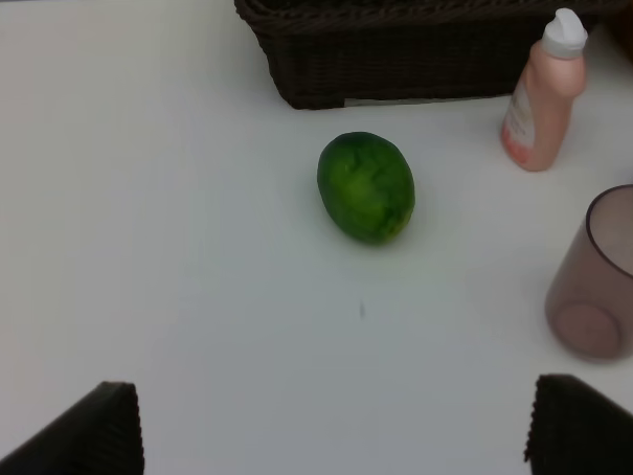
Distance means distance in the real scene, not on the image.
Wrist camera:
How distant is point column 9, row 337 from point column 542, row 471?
37.2 cm
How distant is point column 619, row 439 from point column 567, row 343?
32.5 cm
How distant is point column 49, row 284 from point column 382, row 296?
22.4 cm
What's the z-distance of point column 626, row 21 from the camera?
55.2 cm
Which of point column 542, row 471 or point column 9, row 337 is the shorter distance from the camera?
Point column 542, row 471
